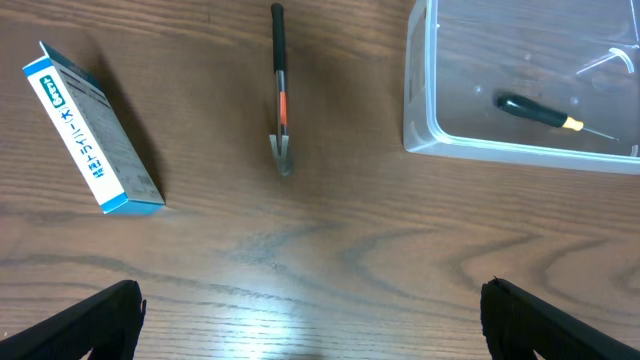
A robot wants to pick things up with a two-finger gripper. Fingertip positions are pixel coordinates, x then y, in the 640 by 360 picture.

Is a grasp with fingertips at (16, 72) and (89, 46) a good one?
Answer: No

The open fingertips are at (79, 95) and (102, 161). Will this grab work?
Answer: No

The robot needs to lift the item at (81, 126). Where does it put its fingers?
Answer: [[66, 153], [120, 115]]

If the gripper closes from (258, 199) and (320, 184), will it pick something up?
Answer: No

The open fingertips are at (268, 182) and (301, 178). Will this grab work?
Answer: No

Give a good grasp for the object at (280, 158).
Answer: [[263, 160], [302, 152]]

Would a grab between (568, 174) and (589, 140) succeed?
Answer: No

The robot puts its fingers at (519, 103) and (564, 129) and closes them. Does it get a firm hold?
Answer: No

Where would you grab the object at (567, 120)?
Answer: [[535, 131], [543, 100]]

